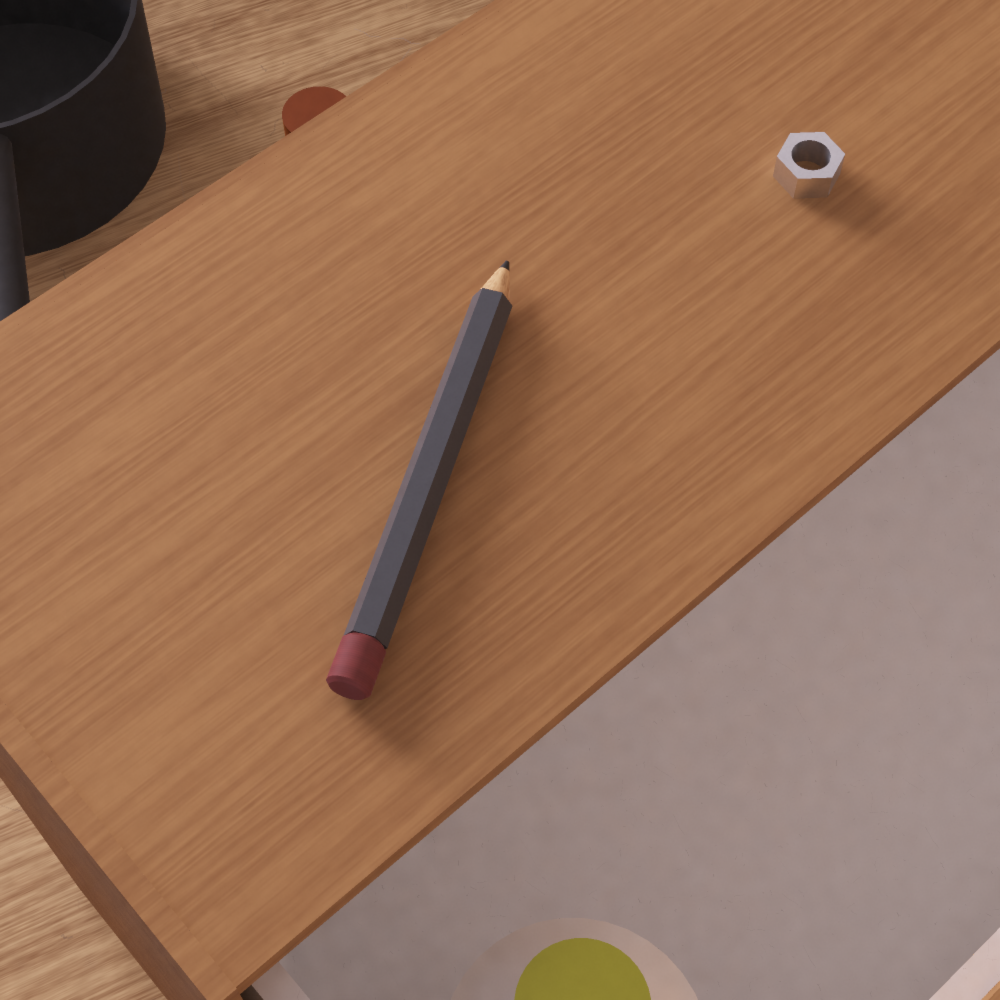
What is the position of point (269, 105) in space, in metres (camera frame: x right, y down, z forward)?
(-0.125, -0.214, 0.933)

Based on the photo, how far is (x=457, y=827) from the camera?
54.9 centimetres

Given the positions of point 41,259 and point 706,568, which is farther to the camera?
point 41,259

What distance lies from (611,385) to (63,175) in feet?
1.613

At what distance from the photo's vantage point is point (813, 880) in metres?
0.540

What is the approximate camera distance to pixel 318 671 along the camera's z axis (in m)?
0.398

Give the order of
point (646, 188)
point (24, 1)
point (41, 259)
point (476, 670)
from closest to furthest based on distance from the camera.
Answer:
point (476, 670) < point (646, 188) < point (41, 259) < point (24, 1)

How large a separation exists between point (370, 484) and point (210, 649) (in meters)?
0.057

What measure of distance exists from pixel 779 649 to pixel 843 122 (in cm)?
18.4

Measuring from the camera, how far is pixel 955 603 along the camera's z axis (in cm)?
58.8

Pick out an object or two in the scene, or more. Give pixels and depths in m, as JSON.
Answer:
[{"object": "nut", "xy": [810, 152], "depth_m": 0.471}]

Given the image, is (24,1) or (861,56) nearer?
(861,56)

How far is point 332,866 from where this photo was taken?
1.231 feet

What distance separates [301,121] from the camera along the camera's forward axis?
724 millimetres

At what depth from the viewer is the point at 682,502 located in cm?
42.0

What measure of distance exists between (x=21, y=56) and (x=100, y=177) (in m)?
0.130

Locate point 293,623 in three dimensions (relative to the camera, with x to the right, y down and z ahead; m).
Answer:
(-0.048, 0.029, 0.404)

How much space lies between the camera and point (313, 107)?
728mm
